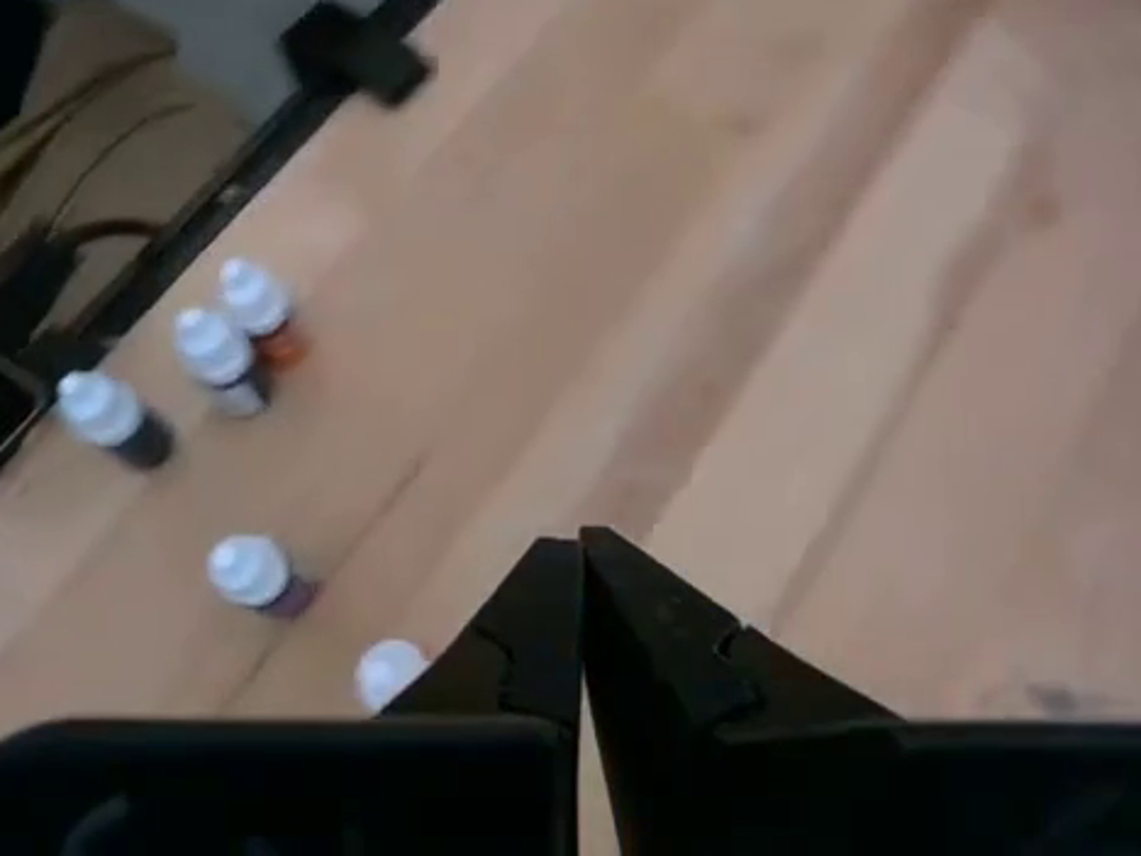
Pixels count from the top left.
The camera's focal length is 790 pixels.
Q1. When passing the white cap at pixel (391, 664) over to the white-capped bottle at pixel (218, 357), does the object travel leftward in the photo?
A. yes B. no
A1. A

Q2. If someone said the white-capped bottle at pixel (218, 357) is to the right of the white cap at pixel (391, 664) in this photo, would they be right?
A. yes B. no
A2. B

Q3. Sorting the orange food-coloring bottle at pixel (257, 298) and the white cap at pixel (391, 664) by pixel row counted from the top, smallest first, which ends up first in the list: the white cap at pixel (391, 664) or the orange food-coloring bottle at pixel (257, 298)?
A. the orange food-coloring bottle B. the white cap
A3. A

